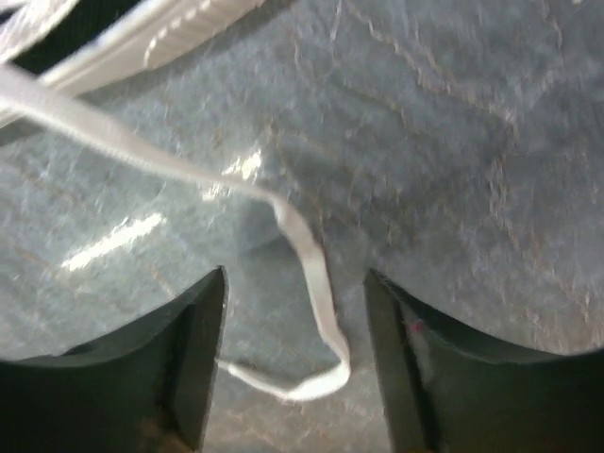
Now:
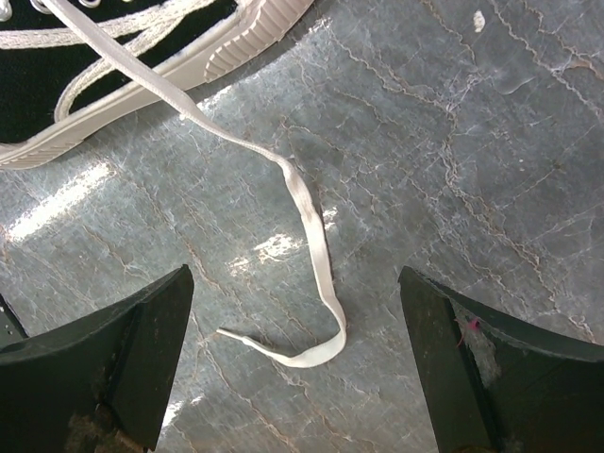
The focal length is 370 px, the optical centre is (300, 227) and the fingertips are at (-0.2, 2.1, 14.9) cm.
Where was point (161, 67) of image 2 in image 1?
[69, 65]
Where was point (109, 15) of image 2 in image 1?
out of view
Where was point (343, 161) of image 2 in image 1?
[354, 182]
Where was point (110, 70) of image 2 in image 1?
out of view
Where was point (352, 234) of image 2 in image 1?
[361, 266]
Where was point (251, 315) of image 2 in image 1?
[236, 344]
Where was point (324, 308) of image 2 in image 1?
[325, 340]
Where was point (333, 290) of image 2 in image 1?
[336, 324]
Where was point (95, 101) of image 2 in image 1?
out of view
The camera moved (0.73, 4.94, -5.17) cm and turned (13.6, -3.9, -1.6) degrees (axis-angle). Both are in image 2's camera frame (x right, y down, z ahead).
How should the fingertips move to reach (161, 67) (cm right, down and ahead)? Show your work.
Match in image 1: (69, 65)
Lens distortion: small
Without the rotation = (69, 65) rotated by (-13.6, 3.9, 1.6) degrees = (120, 160)
Shift in y = 160 - 67 = 93 px
Pixels from centre = 160 - 227 = -67 px
Depth = (focal length * move down - pixels from centre * move ahead) / shift = (370 * 4.94 - (-67) * (-5.17)) / 93 = (1827.8 - 346.39) / 93 = 1481.41 / 93 = 15.9 cm
Right of the camera = (x - centre x) * depth / focal length = (161 - 300) * 15.9 / 370 = -6.0 cm
Down from the camera = (y - centre y) * depth / focal length = (67 - 227) * 15.9 / 370 = -6.9 cm
From the fingertips = (right, down, depth) - fingertips = (-6.0, -6.9, 15.9) - (-0.2, 2.1, 14.9) = (-5.8, -9.0, 1.0) cm
Would closing now pinch that exact spot? no
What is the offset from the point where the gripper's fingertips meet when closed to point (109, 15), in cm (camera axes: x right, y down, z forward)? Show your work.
Match in image 1: out of view, so can't triangulate
Estimated depth ~ 14.3 cm
Right of the camera ~ -7.5 cm
Down from the camera ~ -8.3 cm
From the fingertips = (right, down, depth) - fingertips = (-7.5, -8.3, 14.3) - (-0.2, 2.1, 14.9) = (-7.3, -10.4, -0.6) cm
Would closing now pinch that exact spot? no
